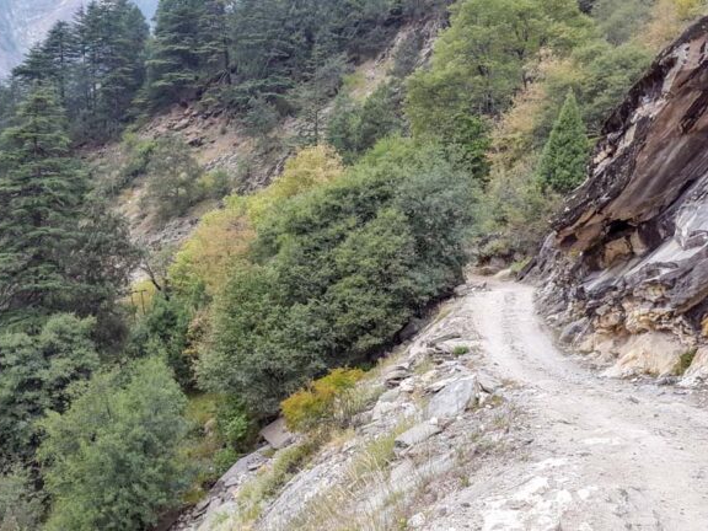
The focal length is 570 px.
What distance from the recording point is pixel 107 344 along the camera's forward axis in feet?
81.9

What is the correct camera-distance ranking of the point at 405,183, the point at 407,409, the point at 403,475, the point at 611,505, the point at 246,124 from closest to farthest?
the point at 611,505 < the point at 403,475 < the point at 407,409 < the point at 405,183 < the point at 246,124

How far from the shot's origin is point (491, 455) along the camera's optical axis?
6908mm

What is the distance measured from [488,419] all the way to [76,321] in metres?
18.1

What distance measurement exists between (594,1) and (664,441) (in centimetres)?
3795

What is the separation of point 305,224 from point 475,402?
1139cm

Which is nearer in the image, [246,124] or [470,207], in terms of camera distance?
[470,207]

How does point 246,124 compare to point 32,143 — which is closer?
point 32,143

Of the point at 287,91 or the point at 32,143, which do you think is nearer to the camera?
the point at 32,143

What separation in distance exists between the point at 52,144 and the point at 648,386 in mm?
25908

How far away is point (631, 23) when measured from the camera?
32.1 meters

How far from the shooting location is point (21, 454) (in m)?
19.1

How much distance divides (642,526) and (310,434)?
25.4 ft

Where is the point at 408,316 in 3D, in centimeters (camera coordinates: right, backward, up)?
(166, -1761, -157)

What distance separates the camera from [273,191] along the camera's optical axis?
30058 mm

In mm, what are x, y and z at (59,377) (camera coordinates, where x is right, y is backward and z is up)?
(-10727, -20006, -4100)

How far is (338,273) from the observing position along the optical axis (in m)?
18.0

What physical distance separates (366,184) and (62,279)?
1402 cm

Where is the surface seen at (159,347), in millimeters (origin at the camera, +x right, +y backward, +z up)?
(-8463, -24122, -3549)

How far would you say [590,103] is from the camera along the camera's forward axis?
26649 millimetres

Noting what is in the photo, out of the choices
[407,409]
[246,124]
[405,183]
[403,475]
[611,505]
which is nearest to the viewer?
[611,505]

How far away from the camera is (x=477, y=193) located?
21.7m

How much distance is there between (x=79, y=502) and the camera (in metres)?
13.8
